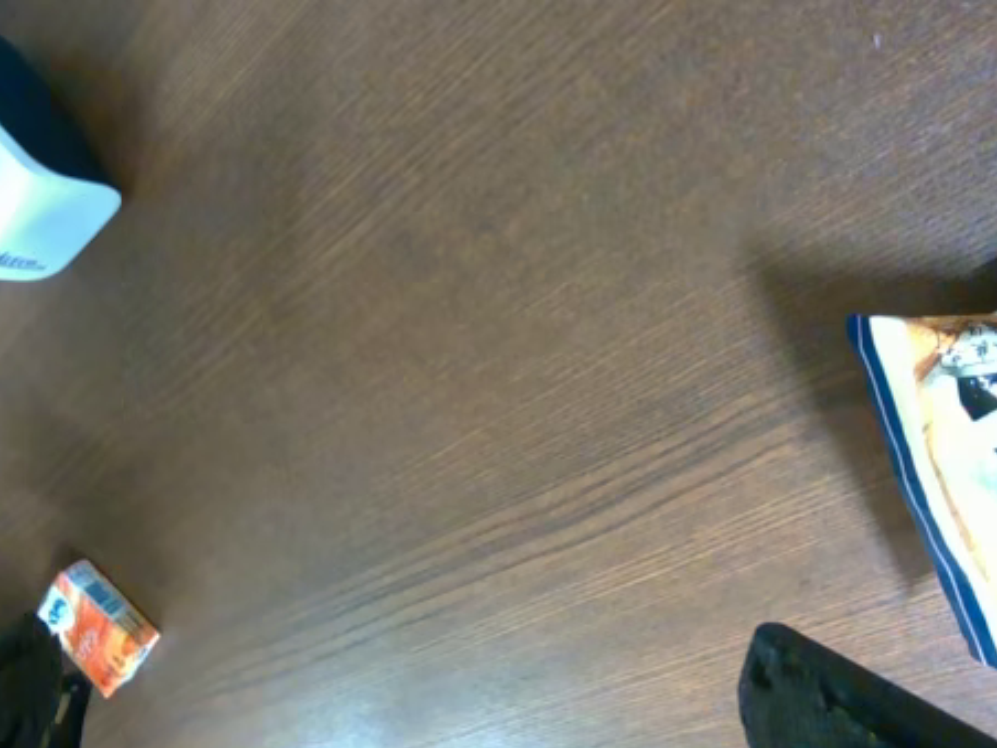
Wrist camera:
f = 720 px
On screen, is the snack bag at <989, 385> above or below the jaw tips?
Above.

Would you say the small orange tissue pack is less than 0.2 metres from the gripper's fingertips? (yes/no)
No.

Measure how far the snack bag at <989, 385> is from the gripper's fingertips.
0.216 metres.

